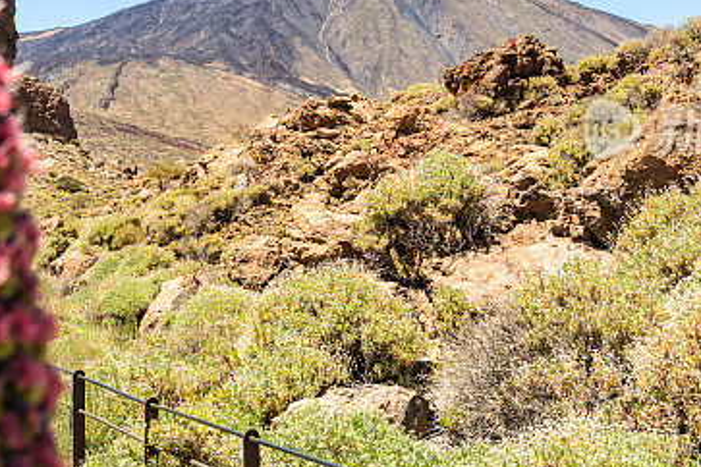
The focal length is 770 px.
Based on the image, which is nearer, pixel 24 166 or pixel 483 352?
pixel 24 166

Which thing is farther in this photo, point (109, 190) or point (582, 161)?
point (109, 190)

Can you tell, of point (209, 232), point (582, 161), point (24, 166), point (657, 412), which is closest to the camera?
point (24, 166)

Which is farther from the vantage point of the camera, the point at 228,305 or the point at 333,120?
the point at 333,120

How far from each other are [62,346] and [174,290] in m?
2.62

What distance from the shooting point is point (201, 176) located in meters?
20.2

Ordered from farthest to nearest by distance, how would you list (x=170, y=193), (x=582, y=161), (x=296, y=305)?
(x=170, y=193) > (x=582, y=161) > (x=296, y=305)

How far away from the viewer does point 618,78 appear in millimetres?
14280

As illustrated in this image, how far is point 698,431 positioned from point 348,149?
10100 millimetres

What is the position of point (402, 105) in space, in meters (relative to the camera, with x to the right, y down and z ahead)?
(1.08, -2.82, 16.83)

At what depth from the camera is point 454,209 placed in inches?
448

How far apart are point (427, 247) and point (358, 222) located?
114 cm

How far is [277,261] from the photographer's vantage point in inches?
480

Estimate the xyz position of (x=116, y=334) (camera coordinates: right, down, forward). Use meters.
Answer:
(-3.84, 1.64, 12.46)

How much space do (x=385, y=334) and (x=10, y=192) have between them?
23.8 feet

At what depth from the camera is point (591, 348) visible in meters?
7.95

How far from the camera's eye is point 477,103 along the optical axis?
15.5 meters

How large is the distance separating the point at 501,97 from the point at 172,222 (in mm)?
7658

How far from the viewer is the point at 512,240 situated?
439 inches

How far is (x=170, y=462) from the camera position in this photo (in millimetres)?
7024

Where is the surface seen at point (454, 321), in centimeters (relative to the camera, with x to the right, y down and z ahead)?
(117, 99, 959)

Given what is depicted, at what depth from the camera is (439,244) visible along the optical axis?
1144cm

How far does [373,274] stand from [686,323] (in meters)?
4.92
